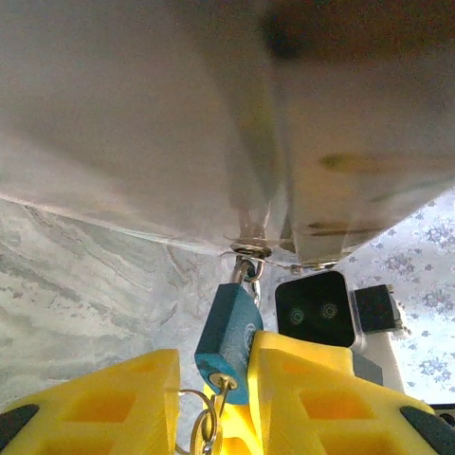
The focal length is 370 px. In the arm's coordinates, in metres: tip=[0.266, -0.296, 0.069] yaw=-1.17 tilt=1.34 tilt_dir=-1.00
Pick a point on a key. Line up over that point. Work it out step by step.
Key: pixel (219, 405)
Where the gripper would land: (215, 367)
Error right in the image ≈ 0.003 m
Error up in the image ≈ -0.014 m
Image right, in the arm's axes = (cos(yaw), sin(yaw)) = (cos(-1.17), sin(-1.17)) = (0.390, -0.921)
Image up, in the arm's axes = (-sin(yaw), cos(yaw)) = (0.921, 0.390)
Move = error right · image right + error up · image up = 0.003 · (0.390, -0.921) + (-0.014) · (0.921, 0.390) = (-0.012, -0.008) m
Target = tip + move = (0.266, -0.296) + (-0.012, -0.008) = (0.254, -0.304) m
Distance to move = √((-0.012)² + (-0.008)²) = 0.014 m
Lined up already (within 0.02 m)? 0.014 < 0.02, so yes
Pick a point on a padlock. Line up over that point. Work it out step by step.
Padlock: pixel (227, 332)
Where the gripper would land: (215, 367)
Error right in the image ≈ 0.008 m
Error up in the image ≈ 0.005 m
Image right, in the arm's axes = (cos(yaw), sin(yaw)) = (cos(-1.17), sin(-1.17)) = (0.390, -0.921)
Image up, in the arm's axes = (-sin(yaw), cos(yaw)) = (0.921, 0.390)
Move = error right · image right + error up · image up = 0.008 · (0.390, -0.921) + 0.005 · (0.921, 0.390) = (0.008, -0.005) m
Target = tip + move = (0.266, -0.296) + (0.008, -0.005) = (0.274, -0.301) m
Distance to move = √(0.008² + (-0.005)²) = 0.009 m
Lined up already (within 0.02 m)? 0.009 < 0.02, so yes
